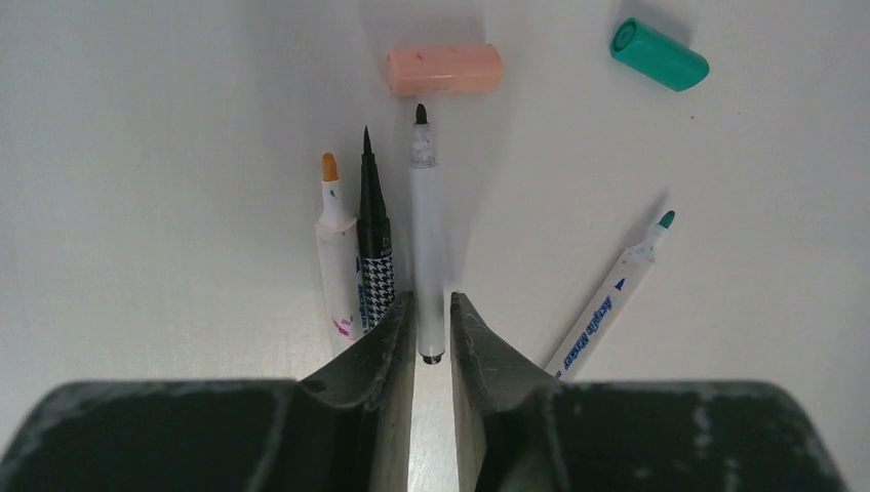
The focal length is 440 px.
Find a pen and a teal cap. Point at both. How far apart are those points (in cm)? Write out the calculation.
Pen: at (427, 235), depth ≈ 13.8 cm
Teal cap: at (644, 48), depth ≈ 13.2 cm
Difference across the image ≈ 8.7 cm
Depth difference = 13.8 - 13.2 = 0.6 cm
Straight-line distance = √(difference across the image² + depth difference²) = √(8.7² + 0.6²) = 8.7 cm
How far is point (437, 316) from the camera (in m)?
0.150
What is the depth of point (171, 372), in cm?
13.9
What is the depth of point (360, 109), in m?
0.123
